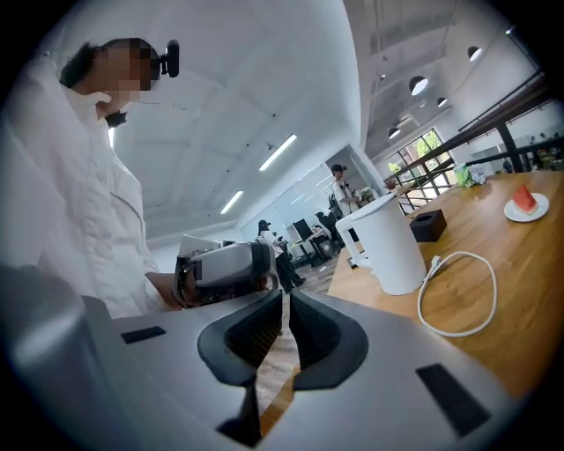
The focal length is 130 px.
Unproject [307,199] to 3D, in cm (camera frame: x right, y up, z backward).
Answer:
(75.5, 78.6, -410.2)

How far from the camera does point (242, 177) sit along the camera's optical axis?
14.914 feet

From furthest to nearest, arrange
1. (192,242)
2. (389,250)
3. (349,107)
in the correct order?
(349,107)
(389,250)
(192,242)

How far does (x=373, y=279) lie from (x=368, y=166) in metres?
3.743

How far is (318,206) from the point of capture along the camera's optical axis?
13.040 feet

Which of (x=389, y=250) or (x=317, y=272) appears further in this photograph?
(x=317, y=272)

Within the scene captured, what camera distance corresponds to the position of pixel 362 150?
306.4cm

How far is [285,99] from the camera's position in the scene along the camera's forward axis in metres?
2.448

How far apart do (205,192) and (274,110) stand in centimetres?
339.6

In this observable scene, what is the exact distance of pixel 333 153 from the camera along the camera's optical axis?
343.8 cm

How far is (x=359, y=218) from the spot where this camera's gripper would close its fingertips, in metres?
0.281

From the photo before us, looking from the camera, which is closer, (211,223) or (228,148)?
(228,148)

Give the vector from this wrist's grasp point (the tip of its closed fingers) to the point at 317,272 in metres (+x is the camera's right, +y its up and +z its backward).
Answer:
(0.782, -1.023, -2.735)

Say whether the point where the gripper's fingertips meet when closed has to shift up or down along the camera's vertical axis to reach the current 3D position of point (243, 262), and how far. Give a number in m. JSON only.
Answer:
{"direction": "up", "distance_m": 0.026}

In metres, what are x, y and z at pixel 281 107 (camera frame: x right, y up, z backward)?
(-0.035, 2.827, -2.628)

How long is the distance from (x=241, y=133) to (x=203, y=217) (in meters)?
3.475

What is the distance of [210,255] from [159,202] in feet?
16.275

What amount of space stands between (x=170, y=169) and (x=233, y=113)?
6.652 feet

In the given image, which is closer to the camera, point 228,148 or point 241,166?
point 228,148

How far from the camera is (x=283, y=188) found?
438.5 cm

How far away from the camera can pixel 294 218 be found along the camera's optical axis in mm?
4400

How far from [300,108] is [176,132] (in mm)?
2987

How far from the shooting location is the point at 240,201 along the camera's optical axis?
5362 millimetres

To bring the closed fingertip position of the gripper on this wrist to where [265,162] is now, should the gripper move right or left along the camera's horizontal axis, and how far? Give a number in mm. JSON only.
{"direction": "left", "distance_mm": 426}

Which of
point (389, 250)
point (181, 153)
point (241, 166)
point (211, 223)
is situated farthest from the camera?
point (211, 223)

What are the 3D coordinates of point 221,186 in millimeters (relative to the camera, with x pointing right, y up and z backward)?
(-2184, 1365, -4419)

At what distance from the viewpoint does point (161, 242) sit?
3588 millimetres
